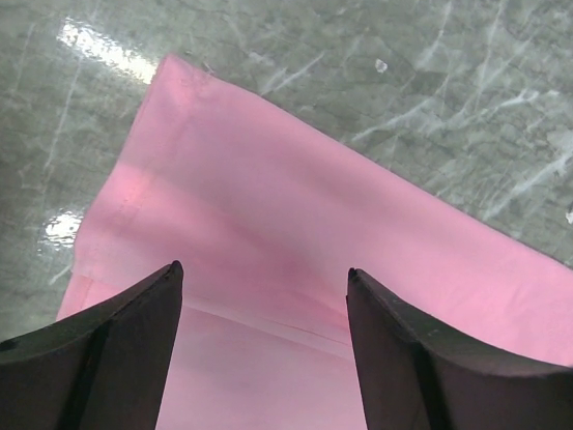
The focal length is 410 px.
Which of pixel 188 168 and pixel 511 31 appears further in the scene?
pixel 511 31

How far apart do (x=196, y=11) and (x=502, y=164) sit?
20.1cm

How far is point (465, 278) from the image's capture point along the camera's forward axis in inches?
10.62

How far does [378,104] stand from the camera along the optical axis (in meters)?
0.229

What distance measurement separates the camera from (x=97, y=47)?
0.189 m

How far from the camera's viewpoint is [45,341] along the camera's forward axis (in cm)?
7.8

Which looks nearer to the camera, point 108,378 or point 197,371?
point 108,378

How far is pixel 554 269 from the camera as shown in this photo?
0.942 ft

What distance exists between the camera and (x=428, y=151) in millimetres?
243

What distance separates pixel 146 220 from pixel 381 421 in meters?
0.154

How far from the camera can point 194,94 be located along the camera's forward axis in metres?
0.203

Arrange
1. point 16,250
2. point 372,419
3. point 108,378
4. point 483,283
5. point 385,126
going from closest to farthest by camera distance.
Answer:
point 108,378, point 372,419, point 16,250, point 385,126, point 483,283

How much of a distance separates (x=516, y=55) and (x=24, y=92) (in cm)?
26.7

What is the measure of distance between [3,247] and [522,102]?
0.304m

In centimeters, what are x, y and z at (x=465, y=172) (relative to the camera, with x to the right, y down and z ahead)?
(11.1, -2.6, 25.3)

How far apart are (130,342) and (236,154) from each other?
133 mm

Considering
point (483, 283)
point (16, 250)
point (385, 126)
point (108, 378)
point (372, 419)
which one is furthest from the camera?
point (483, 283)

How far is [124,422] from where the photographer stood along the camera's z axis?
9.5 cm

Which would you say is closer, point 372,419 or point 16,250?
point 372,419

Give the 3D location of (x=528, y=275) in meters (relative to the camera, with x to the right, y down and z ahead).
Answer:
(0.169, 0.042, 0.282)

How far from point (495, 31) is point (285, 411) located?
0.264m

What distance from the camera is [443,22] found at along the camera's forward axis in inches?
8.99

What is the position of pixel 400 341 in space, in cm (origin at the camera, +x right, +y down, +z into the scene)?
(2.4, 2.7, 8.4)
